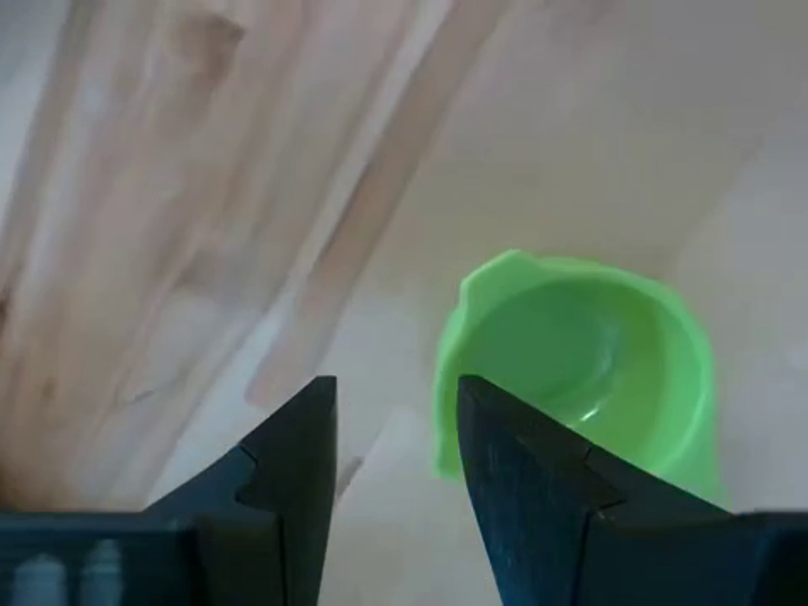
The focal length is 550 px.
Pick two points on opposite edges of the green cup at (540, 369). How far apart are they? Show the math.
True span ≈ 6.5 cm
Endpoints: (438, 360), (713, 385)
Span in pixels = √((713 − 438)² + (385 − 360)²) = 276 px
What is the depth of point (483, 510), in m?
0.091
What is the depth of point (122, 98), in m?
0.148
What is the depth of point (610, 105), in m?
0.141
